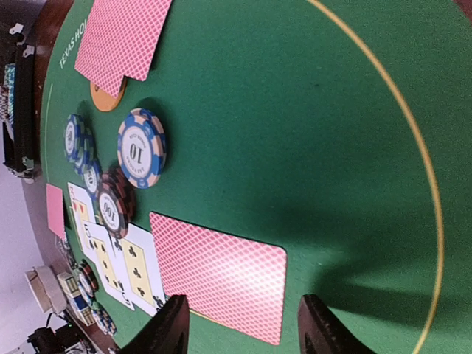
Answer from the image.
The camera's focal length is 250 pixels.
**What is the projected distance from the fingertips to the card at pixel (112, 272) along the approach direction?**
~8.8 centimetres

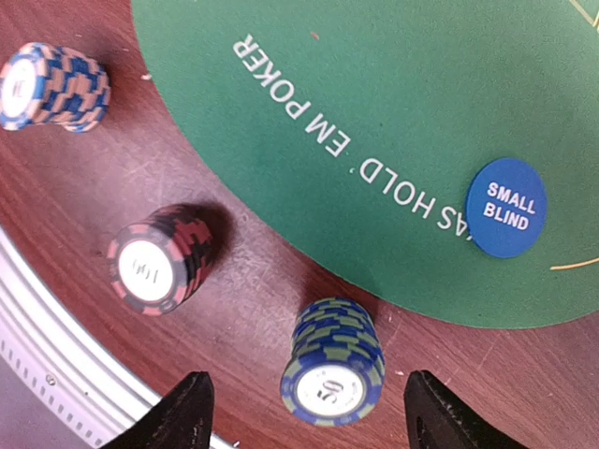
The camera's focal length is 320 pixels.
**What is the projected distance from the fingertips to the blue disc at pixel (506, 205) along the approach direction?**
~6.1 centimetres

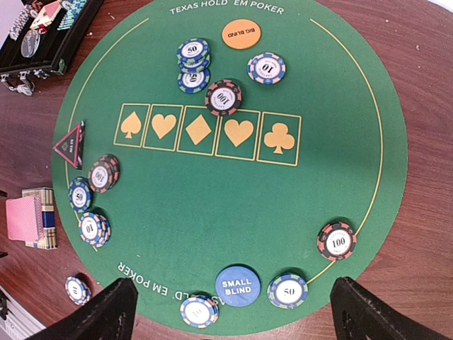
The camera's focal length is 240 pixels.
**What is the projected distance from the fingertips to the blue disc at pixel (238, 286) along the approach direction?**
~10.3 centimetres

